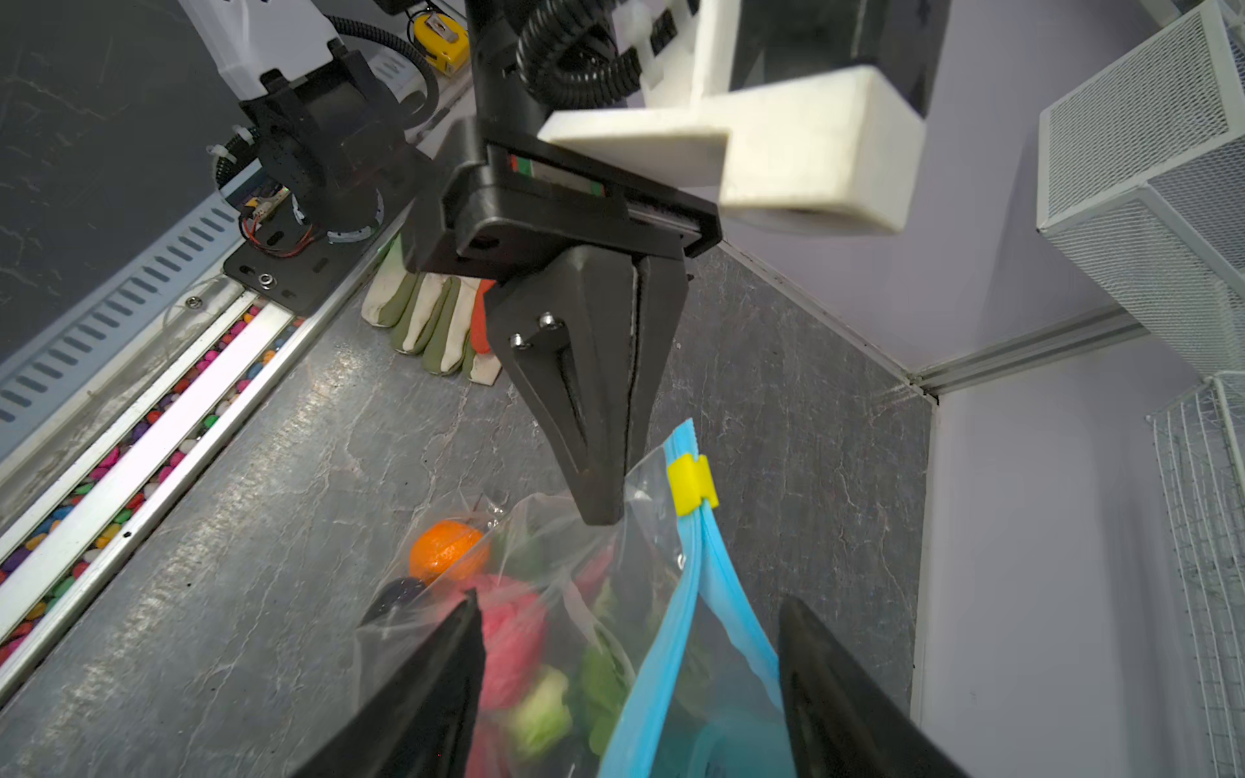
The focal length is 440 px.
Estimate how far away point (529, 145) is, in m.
0.117
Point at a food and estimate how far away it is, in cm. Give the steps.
Position in the image: (451, 539)
Edge pixels: (409, 555), (474, 546)
Size in pixels = sqrt((474 - 409)^2 + (555 - 546)^2) = 66 px
True size ≈ 5.0 cm
Distance from the camera = focal length * true size / size in pixels = 440 * 5.0 / 66 = 33.3 cm
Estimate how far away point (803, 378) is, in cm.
58.1
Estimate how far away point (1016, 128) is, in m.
0.428
